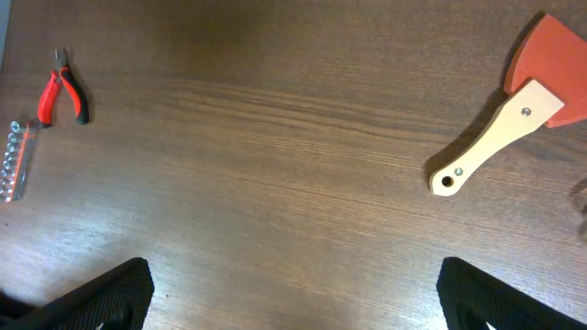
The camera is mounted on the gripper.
[request] How far from the camera would you say the beige handle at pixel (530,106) is?
[reply] About 26.2 cm
[request] to reach the beige handle do the jaws go right? Yes or no?
[reply] Yes
